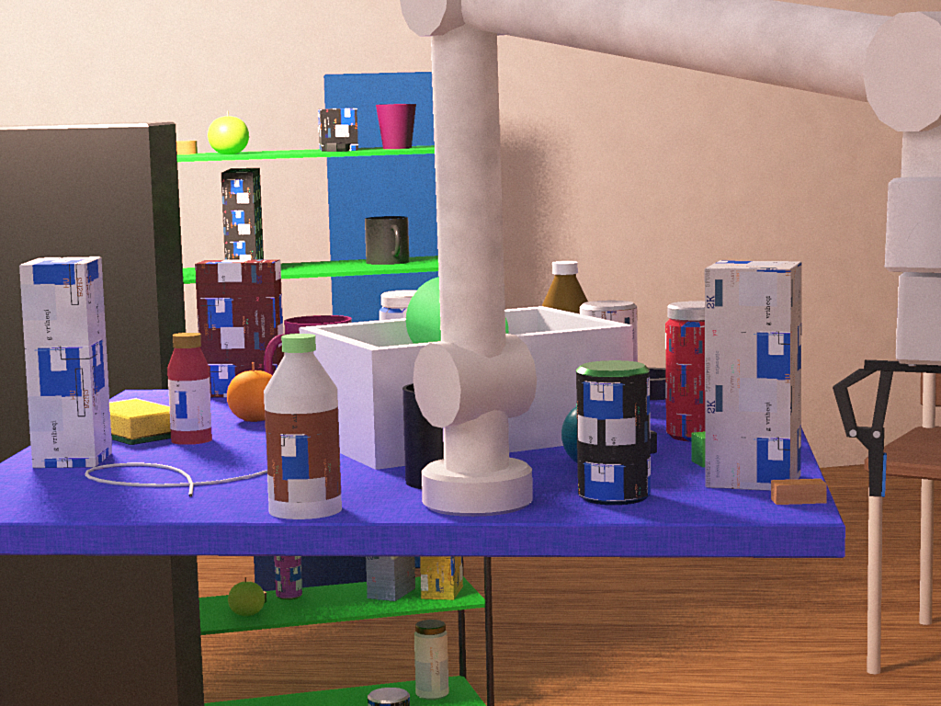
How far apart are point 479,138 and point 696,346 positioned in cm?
41.8

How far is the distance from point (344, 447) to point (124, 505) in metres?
0.275

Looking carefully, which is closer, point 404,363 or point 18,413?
point 404,363

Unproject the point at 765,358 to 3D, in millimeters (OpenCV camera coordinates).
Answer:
(268, 5, 1587)

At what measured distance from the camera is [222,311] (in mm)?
2151

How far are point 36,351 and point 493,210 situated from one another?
0.530 meters

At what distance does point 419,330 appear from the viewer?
186.9 centimetres

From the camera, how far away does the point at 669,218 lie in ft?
17.751

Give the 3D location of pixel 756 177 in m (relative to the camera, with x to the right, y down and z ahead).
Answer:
(0.895, -0.547, 5.463)

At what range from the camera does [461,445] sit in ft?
5.079

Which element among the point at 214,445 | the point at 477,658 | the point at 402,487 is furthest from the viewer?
the point at 477,658

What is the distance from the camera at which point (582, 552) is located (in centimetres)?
150.5

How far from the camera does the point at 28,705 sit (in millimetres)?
3007

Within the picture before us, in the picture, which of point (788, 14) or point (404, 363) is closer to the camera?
point (788, 14)

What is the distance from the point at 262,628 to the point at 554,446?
166.6 centimetres

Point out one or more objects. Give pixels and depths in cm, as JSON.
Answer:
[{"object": "bottle", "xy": [189, 392], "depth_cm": 187.5}, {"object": "sponge", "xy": [139, 421], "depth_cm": 188.9}]

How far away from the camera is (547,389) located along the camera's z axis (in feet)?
5.945

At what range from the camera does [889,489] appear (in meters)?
5.336
